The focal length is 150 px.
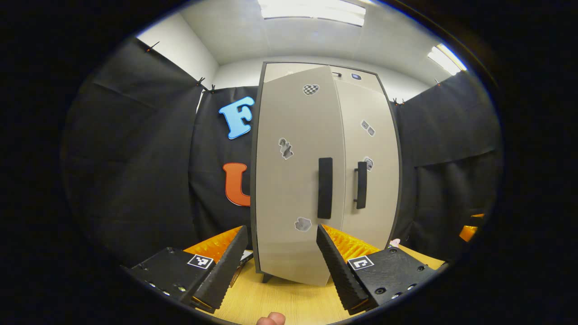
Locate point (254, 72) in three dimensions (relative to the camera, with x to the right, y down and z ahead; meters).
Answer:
(-0.424, -1.329, 1.469)

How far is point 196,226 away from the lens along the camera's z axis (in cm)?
77.7

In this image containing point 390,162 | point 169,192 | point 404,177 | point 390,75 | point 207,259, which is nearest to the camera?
point 207,259

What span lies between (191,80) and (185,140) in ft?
1.77

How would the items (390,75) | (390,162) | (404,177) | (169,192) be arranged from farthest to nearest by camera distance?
1. (390,75)
2. (404,177)
3. (169,192)
4. (390,162)

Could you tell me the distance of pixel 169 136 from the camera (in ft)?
2.08

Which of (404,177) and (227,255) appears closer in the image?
(227,255)

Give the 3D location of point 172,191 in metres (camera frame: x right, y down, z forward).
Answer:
(-0.684, 0.185, 0.636)

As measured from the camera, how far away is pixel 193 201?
2.611 ft

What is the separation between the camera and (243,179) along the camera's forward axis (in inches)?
34.19

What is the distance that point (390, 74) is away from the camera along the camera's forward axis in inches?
47.95

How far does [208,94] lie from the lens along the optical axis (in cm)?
92.1

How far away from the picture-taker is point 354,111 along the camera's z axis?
1.070 ft

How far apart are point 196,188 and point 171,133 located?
0.44 m

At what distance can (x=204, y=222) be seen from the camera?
0.81m

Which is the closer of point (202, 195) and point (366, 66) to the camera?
point (202, 195)

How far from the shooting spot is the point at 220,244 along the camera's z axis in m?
0.09

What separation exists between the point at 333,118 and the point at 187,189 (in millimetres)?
938

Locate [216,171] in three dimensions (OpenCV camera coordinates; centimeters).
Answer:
(-46.4, 5.7, 86.1)

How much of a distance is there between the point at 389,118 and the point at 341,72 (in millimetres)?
282

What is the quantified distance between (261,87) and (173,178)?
0.75 m

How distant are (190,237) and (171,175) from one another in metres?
0.48

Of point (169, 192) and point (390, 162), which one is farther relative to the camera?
point (169, 192)
